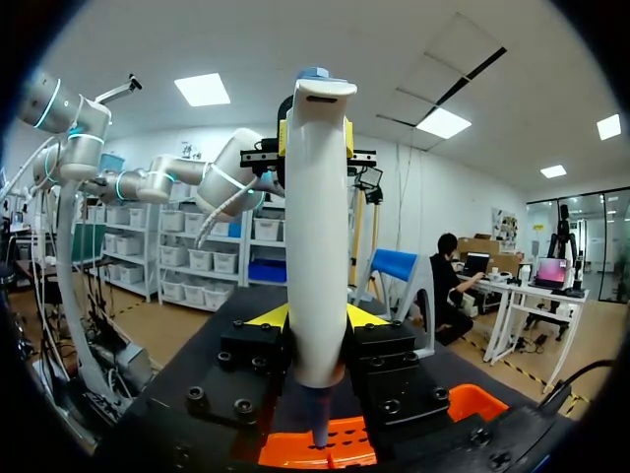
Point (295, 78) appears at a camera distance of 1.72 metres.
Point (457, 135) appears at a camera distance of 2.31 metres.
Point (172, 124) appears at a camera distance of 2.41 metres.
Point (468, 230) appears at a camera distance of 3.12 metres.
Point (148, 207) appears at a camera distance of 1.96 metres.
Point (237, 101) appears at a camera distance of 2.09 metres.
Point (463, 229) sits 3.10 metres from the camera.
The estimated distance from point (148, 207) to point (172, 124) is 1.50 metres.
